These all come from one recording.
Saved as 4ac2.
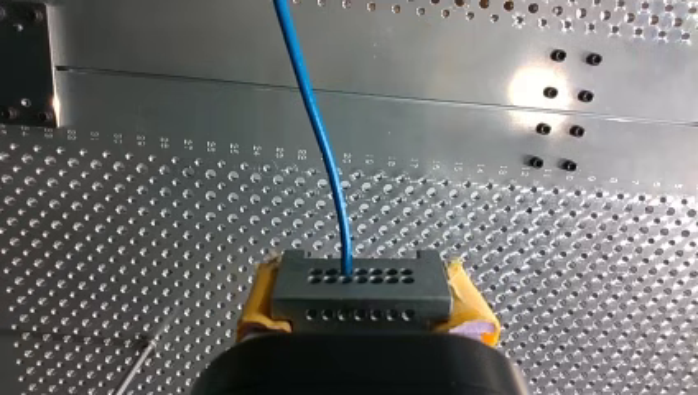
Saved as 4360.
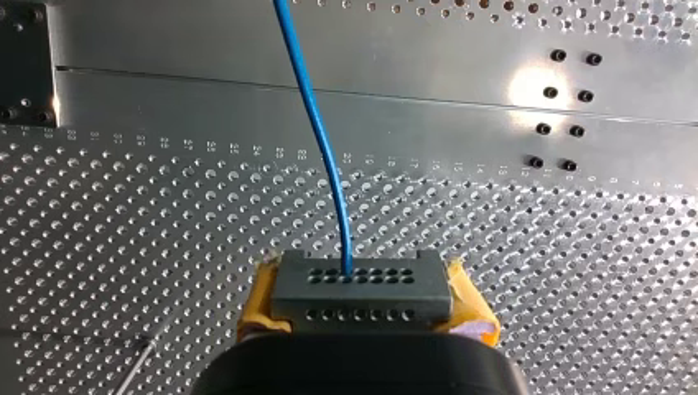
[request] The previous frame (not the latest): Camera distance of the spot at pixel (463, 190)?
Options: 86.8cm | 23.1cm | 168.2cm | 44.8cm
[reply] 44.8cm
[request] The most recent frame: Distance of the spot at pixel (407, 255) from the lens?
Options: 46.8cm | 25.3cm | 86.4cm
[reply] 46.8cm
